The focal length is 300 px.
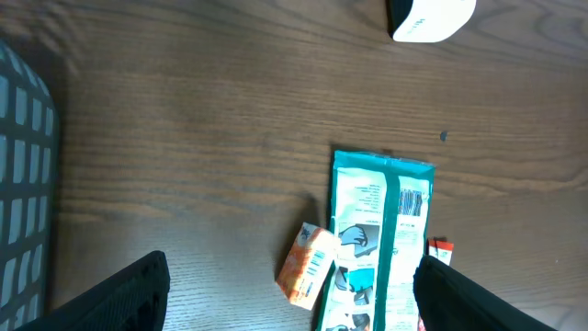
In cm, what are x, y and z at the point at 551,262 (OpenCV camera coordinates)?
(38.4, 14.5, 44.4)

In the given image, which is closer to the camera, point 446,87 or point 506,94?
point 446,87

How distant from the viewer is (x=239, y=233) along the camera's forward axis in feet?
1.02

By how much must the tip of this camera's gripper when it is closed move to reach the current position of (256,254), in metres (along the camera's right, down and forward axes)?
(-0.041, 0.060, 0.221)

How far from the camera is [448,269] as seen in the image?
8.1cm

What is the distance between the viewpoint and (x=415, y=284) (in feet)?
0.32

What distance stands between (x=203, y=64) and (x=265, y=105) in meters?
0.08

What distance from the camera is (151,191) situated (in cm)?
29.0

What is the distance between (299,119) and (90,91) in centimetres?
20.8

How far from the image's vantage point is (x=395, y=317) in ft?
1.13

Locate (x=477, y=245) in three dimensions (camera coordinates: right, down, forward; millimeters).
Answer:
(247, 108, 404)

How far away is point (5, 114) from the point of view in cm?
17.0

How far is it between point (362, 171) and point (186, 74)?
21.6cm

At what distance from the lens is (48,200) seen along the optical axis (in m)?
0.24

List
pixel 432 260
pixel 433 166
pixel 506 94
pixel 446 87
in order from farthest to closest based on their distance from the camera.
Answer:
pixel 506 94
pixel 446 87
pixel 433 166
pixel 432 260

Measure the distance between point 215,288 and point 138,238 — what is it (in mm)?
90

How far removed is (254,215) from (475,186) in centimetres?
30.7

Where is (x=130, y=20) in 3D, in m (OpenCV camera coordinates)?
(-0.165, -0.144, 0.294)

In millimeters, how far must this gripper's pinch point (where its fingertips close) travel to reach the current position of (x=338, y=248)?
204

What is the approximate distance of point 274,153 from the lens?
0.33m

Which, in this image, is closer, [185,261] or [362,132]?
[185,261]

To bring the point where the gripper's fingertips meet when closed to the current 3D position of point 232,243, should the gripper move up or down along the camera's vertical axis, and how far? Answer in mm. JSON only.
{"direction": "down", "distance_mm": 46}

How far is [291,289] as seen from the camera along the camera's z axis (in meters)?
0.28

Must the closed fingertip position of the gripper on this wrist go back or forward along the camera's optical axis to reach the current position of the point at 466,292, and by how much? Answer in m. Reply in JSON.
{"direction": "back", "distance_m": 0.025}

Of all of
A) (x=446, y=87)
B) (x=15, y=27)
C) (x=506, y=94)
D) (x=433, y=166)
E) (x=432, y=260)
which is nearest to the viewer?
(x=432, y=260)

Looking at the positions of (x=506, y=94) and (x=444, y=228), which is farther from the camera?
(x=506, y=94)

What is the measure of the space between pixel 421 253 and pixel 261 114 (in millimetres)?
255
